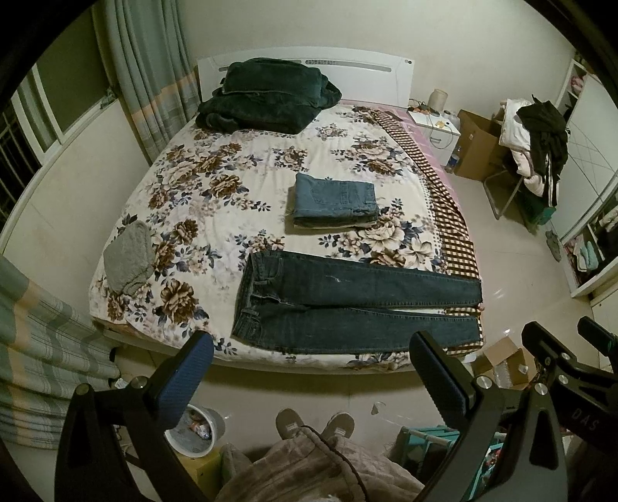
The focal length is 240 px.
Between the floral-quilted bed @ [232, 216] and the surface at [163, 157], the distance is 0.79 meters.
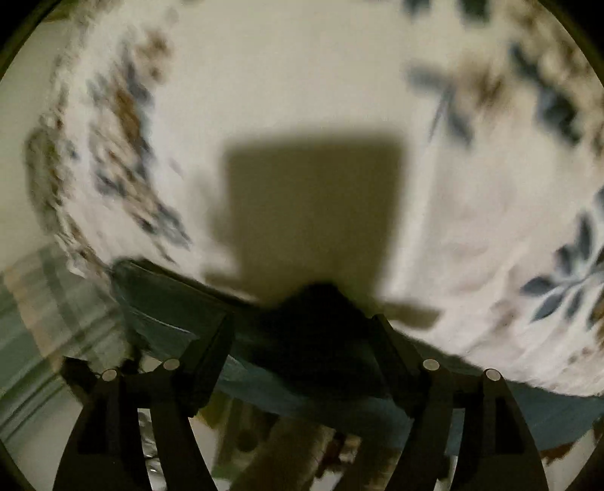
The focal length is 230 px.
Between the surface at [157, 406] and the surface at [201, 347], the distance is 0.04 meters.
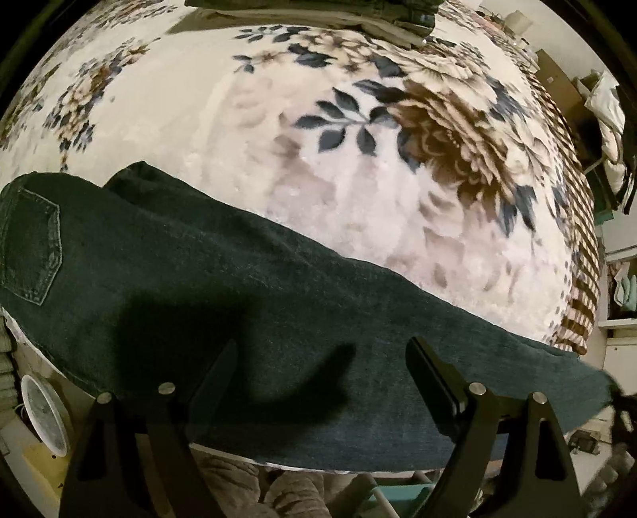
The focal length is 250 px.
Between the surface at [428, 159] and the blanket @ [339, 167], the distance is 0.08 meters.
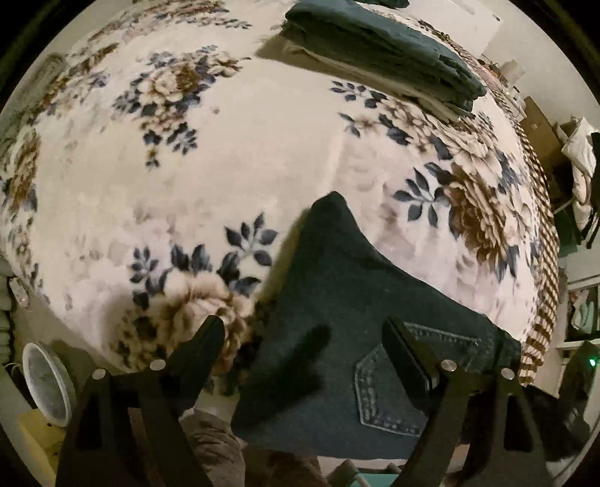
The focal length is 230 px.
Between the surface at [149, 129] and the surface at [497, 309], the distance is 0.52 meters.
